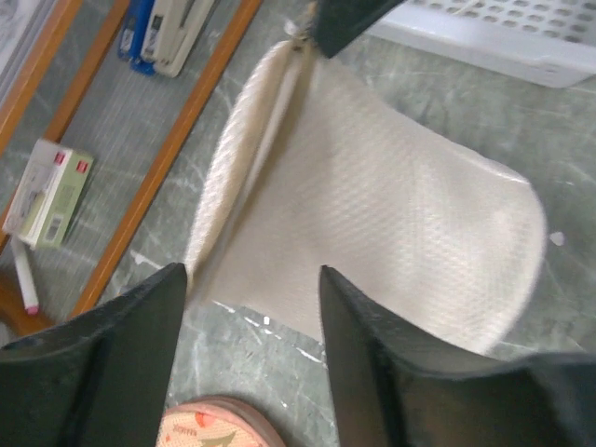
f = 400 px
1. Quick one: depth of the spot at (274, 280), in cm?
The depth is 19.4 centimeters.
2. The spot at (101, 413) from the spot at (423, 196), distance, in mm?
approx 162 millimeters
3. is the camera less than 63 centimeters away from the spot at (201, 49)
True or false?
true
